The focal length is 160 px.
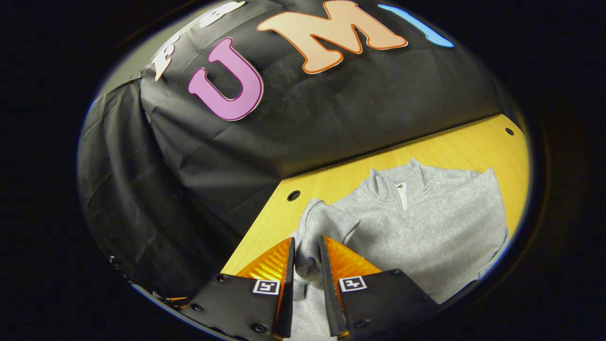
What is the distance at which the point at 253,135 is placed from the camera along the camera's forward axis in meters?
0.463

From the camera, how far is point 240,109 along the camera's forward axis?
15.90 inches

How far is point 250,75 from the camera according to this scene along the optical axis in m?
0.336

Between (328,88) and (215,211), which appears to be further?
(215,211)

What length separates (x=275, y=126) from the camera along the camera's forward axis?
45.0 cm

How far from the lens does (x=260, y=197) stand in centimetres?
59.8

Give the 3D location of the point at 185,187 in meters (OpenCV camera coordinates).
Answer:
(-0.568, 0.072, 0.572)

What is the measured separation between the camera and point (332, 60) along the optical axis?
0.968ft

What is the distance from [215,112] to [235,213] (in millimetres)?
500

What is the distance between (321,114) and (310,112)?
0.033 metres

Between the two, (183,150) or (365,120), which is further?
(183,150)

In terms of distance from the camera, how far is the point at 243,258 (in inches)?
13.26

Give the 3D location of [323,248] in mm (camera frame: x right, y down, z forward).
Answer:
(16, 67, 108)

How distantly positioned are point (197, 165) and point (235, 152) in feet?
0.634

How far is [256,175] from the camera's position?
56.0 centimetres

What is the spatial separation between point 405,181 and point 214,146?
0.588 meters

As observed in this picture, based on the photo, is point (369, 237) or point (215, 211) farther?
point (215, 211)

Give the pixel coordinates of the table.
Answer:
(454,147)
